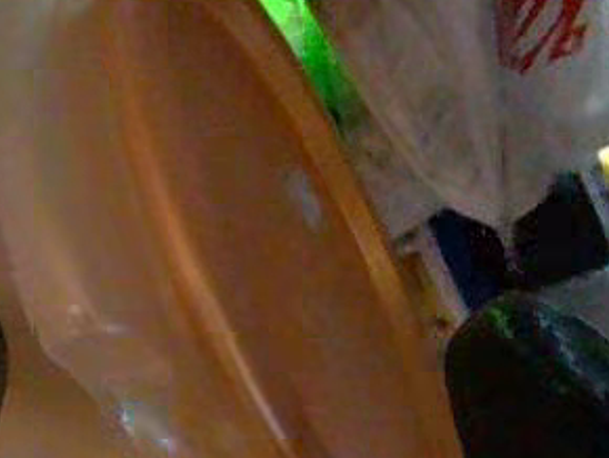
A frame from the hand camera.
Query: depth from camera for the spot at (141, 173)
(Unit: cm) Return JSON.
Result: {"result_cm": 8.4}
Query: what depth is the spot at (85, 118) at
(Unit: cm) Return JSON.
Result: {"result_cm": 8.5}
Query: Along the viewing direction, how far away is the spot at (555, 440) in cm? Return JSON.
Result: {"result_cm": 7.8}
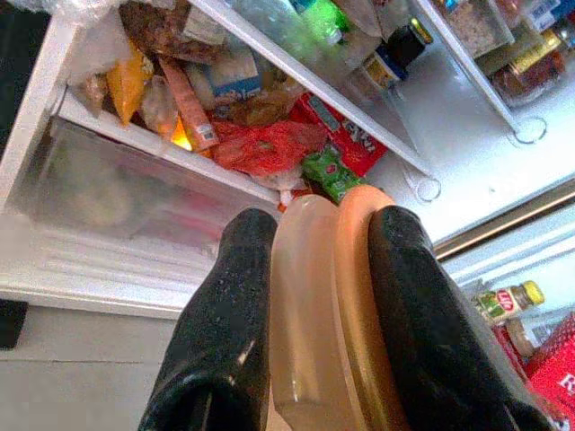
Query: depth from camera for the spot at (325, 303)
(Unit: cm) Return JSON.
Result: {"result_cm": 7.4}
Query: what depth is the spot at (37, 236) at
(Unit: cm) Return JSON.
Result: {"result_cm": 49.7}
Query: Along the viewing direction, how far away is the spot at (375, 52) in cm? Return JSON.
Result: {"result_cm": 61.4}
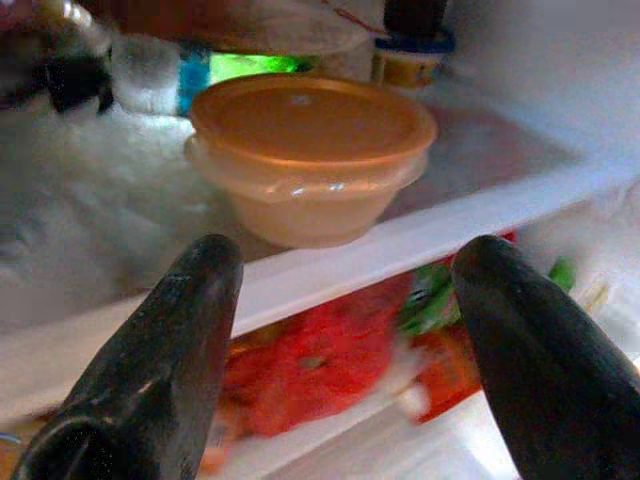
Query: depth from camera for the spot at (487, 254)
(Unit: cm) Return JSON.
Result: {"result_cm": 9.0}
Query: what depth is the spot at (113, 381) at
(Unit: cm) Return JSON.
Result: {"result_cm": 5.7}
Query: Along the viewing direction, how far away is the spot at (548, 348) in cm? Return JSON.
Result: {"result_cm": 6.4}
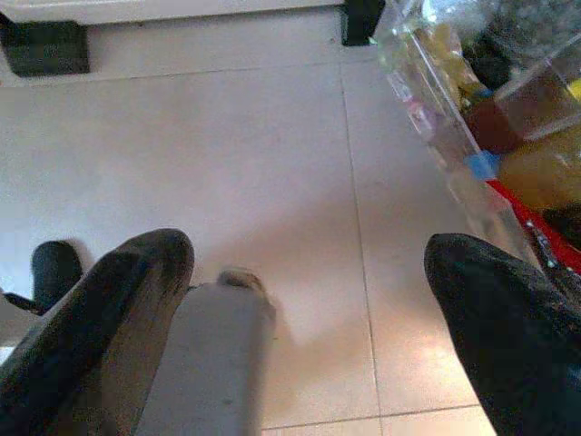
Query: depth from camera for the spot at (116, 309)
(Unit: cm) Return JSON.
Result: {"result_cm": 6.4}
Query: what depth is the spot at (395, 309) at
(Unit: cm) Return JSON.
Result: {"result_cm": 59.2}
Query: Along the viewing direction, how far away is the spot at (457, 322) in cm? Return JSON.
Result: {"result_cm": 8.5}
